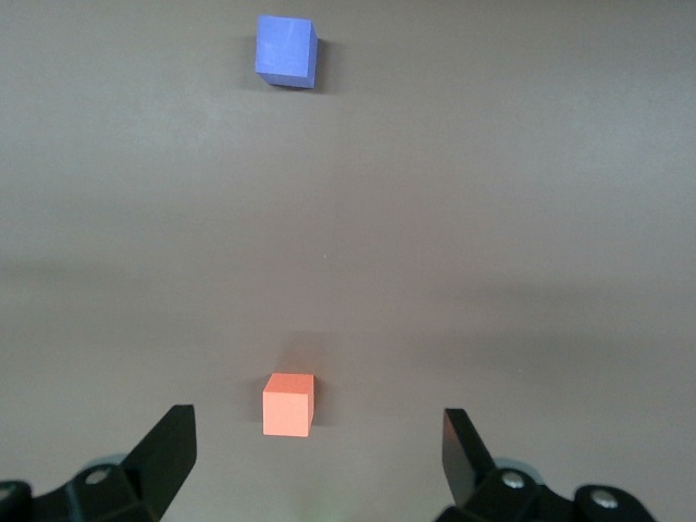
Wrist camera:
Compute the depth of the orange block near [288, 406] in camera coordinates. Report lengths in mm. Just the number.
552
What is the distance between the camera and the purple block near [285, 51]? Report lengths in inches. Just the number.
18.3
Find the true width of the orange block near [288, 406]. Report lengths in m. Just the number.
0.067
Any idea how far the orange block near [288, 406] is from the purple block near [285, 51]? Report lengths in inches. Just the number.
17.0
